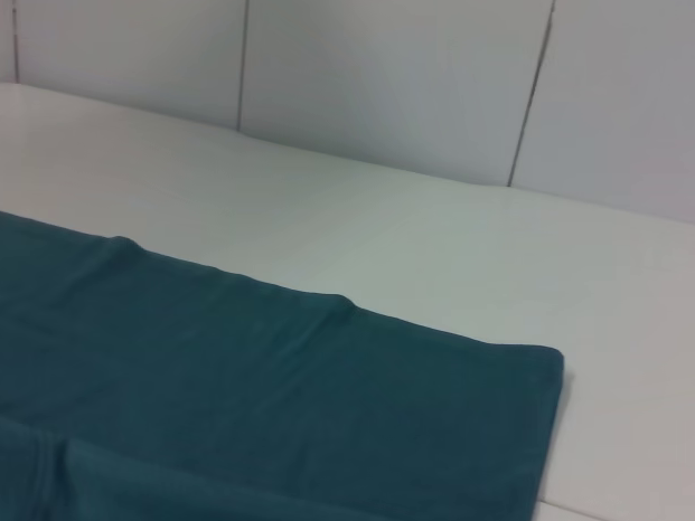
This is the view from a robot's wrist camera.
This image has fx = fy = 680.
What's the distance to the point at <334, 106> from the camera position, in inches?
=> 37.5 inches or so.
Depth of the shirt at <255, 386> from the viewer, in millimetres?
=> Estimated at 405 millimetres.
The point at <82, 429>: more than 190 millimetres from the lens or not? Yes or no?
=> Yes
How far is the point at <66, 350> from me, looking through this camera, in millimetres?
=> 413 millimetres.
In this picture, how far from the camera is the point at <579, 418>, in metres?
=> Approximately 0.422 metres.
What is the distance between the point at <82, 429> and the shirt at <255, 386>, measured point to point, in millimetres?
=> Roughly 100 millimetres.
